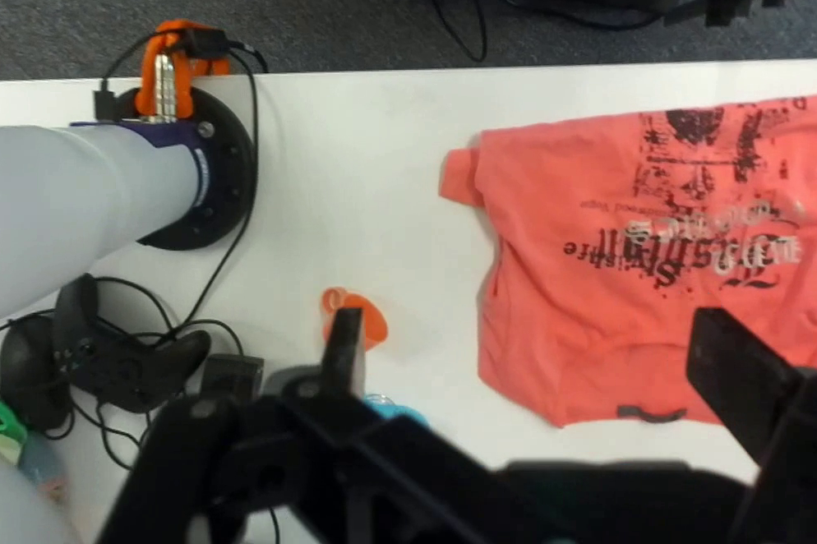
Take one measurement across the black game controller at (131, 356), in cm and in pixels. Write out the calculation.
Real span ≈ 13.6 cm
Opposite edges: (52, 317), (184, 382)
Apparent span = √((184 − 52)² + (382 − 317)²) = 147 px
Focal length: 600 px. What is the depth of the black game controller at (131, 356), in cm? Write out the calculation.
Depth = focal length × real span / apparent span = 600 × 13.6 / 147 = 55.5 cm
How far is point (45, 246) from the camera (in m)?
0.315
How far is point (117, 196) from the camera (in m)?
0.394
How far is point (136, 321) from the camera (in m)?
0.628
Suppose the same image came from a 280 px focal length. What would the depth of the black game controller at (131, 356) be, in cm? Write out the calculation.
Depth = focal length × real span / apparent span = 280 × 13.6 / 147 = 25.9 cm
